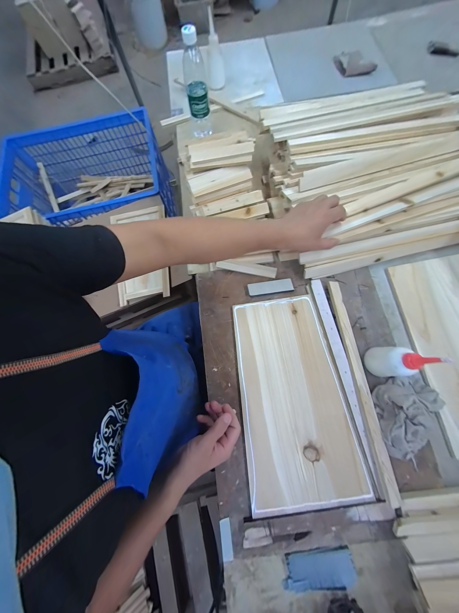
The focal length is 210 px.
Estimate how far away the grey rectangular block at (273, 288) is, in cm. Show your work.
Edges: (247, 291), (293, 284)
Real size ≈ 11.6 cm
Apparent size = √((293 - 247)² + (291 - 284)²) = 47 px
Distance from the camera = focal length × real size / apparent size = 210 × 11.6 / 47 = 51.8 cm
